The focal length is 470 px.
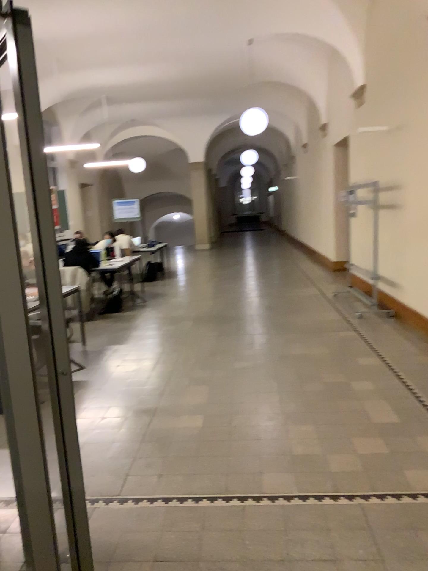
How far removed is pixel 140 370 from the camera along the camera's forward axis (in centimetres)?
462

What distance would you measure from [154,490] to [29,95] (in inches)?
83.8

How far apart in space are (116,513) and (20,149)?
193 cm

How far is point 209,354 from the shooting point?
16.2ft

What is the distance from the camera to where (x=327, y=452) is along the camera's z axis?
2.94 metres

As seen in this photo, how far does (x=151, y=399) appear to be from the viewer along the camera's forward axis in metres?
3.92

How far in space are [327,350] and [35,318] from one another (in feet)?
13.0

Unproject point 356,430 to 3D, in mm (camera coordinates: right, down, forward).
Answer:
(974, 1026, 3205)

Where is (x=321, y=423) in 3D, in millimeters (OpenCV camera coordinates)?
(760, 1017, 3326)

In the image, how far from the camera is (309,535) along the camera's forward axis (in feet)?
7.24

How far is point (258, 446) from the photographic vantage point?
3061mm

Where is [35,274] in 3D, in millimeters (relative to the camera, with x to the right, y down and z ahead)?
(-490, -13, 1305)

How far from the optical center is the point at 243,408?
364 centimetres

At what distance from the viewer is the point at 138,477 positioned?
2.76 metres

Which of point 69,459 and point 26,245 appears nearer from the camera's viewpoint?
point 26,245

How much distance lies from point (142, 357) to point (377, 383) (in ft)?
7.70

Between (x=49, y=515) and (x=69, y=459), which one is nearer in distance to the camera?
(x=49, y=515)

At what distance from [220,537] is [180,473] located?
1.95 ft

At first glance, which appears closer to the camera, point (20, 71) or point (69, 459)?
point (20, 71)

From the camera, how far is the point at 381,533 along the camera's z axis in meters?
2.19

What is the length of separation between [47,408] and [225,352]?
3717 mm
